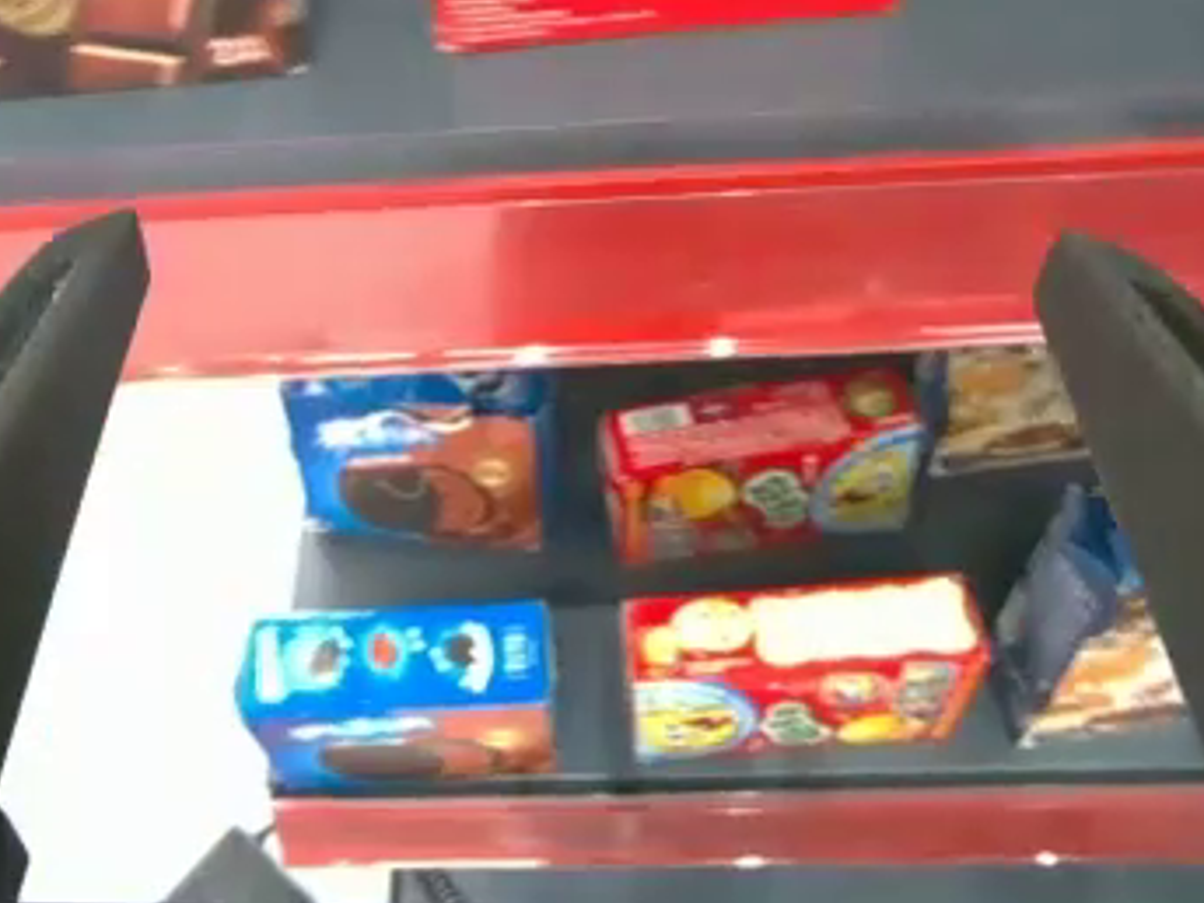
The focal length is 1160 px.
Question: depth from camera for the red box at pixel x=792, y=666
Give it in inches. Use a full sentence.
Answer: The red box at pixel x=792, y=666 is at a depth of 18.5 in.

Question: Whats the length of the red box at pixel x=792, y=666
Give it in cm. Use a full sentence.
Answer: The overall length of the red box at pixel x=792, y=666 works out to 14.5 cm.

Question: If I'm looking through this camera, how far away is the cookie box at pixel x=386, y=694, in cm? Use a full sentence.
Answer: The cookie box at pixel x=386, y=694 appears at a camera distance of 47.5 cm.

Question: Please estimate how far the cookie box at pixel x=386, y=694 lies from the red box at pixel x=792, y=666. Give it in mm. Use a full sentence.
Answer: The segment joining the cookie box at pixel x=386, y=694 and the red box at pixel x=792, y=666 has a length of 167 mm.

